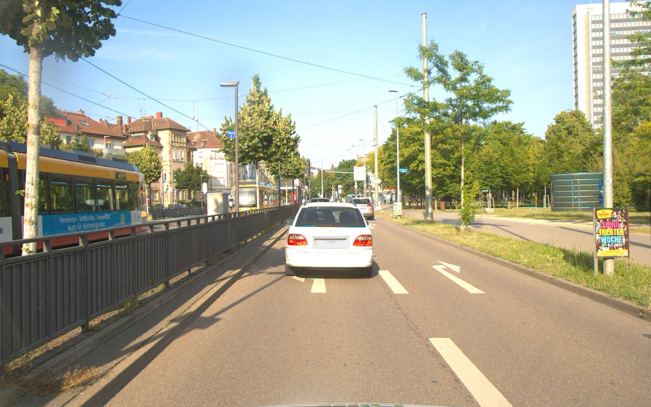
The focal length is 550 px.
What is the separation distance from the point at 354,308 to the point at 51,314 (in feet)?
14.5

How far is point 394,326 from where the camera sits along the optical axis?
684cm

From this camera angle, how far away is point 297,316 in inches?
289

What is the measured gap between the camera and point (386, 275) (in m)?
11.1

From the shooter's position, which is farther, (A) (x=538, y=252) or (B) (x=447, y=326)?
(A) (x=538, y=252)

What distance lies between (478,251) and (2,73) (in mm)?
38112

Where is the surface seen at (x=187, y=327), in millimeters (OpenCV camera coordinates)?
(-1747, 1470, 6658)

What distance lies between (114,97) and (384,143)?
48.8m

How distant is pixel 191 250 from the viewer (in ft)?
31.6

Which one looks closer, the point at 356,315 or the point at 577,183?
the point at 356,315

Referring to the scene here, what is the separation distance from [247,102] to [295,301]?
17.7 metres

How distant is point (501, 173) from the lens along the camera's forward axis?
61686 millimetres

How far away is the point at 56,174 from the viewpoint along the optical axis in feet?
57.8

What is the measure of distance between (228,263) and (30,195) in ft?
24.5

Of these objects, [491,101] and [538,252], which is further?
[491,101]

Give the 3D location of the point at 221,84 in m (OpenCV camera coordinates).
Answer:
(-3.15, -3.18, 15.74)

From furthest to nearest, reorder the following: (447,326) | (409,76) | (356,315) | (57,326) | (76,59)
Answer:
(409,76) → (356,315) → (447,326) → (76,59) → (57,326)

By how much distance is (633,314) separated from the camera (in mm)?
7673

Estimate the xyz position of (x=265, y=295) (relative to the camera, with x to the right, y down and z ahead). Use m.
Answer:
(-1.10, 1.52, 9.22)

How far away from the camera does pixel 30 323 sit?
4.32 meters

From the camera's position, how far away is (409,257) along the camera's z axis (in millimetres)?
14705

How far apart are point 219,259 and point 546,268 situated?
278 inches

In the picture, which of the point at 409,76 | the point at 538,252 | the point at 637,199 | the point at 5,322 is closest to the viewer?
the point at 5,322
